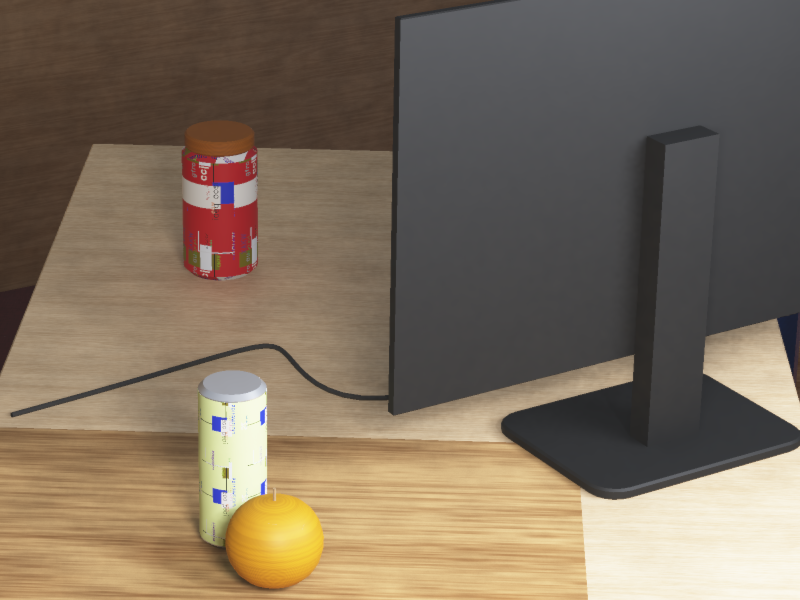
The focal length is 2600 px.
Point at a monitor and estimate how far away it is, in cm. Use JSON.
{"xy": [596, 221], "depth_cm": 211.6}
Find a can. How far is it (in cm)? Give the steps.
Pixel: (230, 448)
Edges: (232, 370), (232, 515)
Apparent size = 515 − 370 = 145 px
Real size ≈ 11.2 cm
Depth = focal length × real size / apparent size = 2600 × 11.2 / 145 = 200.8 cm
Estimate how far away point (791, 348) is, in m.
4.476
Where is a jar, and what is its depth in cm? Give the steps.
Pixel: (220, 200)
Edges: (219, 120), (219, 279)
Apparent size = 279 − 120 = 159 px
Real size ≈ 15.5 cm
Depth = focal length × real size / apparent size = 2600 × 15.5 / 159 = 253.5 cm
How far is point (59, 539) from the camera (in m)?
2.048
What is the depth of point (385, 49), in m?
5.168
